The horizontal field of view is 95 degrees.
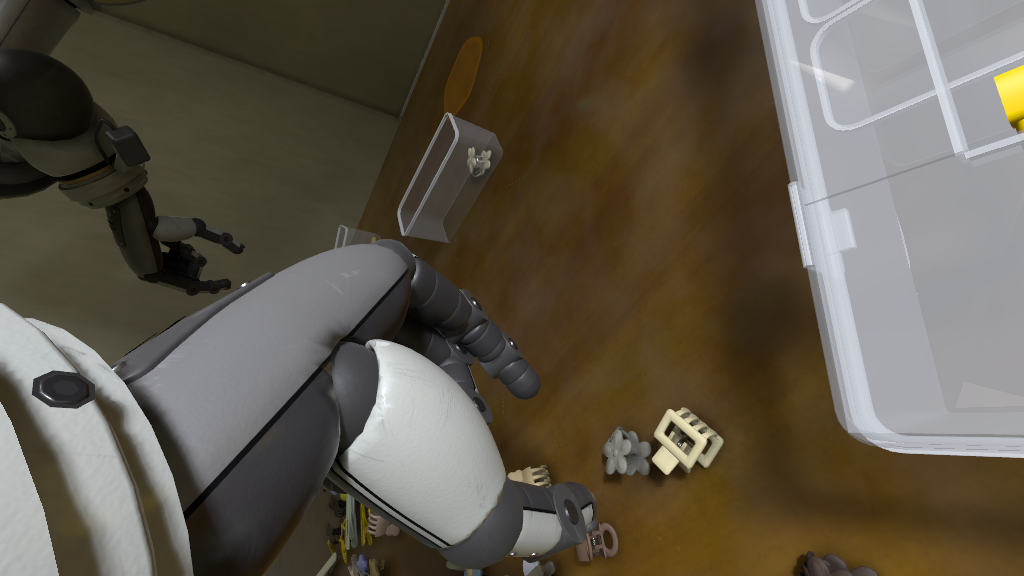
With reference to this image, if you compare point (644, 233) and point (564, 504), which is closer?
point (564, 504)

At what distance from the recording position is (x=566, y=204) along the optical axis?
0.29 metres

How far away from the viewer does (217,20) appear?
6.738 feet

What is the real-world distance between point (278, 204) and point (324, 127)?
0.69 metres

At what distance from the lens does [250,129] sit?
6.066 feet

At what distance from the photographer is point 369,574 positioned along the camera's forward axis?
0.46 meters

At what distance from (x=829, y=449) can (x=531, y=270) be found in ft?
0.62

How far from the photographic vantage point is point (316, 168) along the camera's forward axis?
188.4cm

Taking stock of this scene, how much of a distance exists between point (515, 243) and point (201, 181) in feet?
5.17

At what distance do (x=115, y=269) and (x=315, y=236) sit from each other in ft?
1.81

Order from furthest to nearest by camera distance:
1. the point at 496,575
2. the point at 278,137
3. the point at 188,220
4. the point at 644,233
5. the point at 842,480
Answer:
the point at 278,137
the point at 188,220
the point at 496,575
the point at 644,233
the point at 842,480

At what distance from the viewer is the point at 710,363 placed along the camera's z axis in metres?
0.20

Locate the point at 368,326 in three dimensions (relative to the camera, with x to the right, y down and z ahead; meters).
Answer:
(-0.026, 0.007, 0.085)

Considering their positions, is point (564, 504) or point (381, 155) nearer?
point (564, 504)

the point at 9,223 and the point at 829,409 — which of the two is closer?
the point at 829,409

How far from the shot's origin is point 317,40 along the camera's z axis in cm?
223.2

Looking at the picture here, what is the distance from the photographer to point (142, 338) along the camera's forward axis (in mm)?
1065

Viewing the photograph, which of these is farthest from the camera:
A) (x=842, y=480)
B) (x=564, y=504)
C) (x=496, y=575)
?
(x=496, y=575)

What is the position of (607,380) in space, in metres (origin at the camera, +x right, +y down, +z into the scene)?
(0.049, 0.048, 0.243)

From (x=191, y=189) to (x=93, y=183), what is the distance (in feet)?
4.14

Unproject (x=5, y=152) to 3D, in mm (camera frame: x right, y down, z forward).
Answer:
(-420, -112, 392)

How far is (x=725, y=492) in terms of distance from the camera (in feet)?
0.61

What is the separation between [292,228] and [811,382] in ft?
5.40
